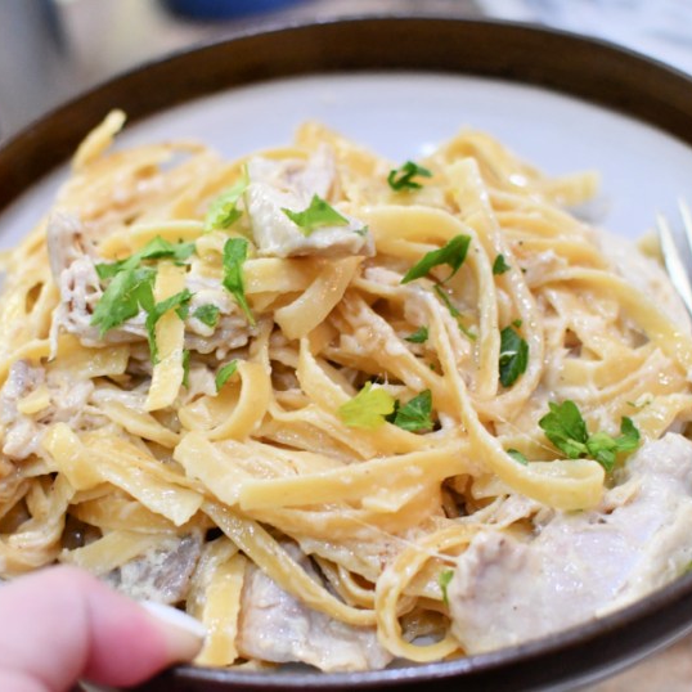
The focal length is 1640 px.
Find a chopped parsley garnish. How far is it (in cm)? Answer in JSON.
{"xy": [580, 436], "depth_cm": 35.7}
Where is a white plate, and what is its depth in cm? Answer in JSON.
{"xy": [399, 139], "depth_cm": 45.3}
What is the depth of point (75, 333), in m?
0.372
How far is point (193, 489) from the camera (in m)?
0.355
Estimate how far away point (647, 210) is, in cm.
41.8
